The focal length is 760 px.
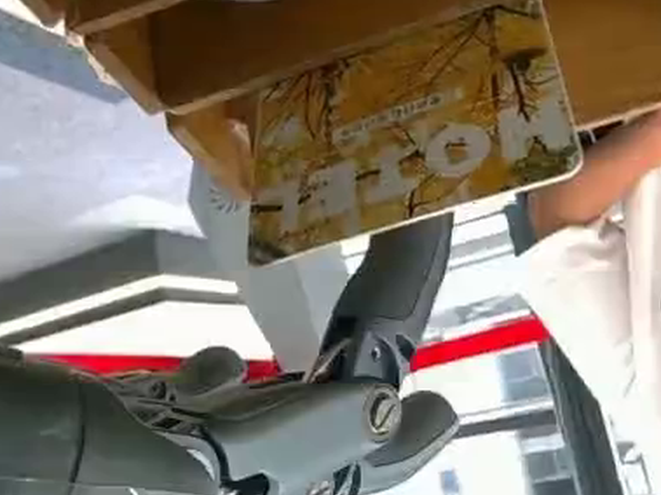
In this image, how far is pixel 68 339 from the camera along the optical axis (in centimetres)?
318.2

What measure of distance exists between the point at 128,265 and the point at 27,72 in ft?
4.689

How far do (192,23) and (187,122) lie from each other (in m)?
0.020

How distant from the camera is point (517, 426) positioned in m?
3.576

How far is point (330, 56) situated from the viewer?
5.39 inches

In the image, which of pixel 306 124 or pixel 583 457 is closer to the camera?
pixel 306 124

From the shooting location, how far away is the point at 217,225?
1.332 metres

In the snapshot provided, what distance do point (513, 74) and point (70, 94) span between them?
1954 mm

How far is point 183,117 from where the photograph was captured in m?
0.152

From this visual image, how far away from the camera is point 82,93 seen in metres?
1.910

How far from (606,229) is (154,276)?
2.434 meters

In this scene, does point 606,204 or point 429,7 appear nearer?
point 429,7

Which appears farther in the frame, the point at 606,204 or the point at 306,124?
the point at 606,204

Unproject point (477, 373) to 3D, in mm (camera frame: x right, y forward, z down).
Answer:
(709, 3699, 612)

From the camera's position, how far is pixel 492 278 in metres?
3.845

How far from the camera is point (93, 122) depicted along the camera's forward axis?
209.8cm

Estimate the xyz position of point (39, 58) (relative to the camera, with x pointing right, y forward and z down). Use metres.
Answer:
(-0.686, 1.747, -0.446)
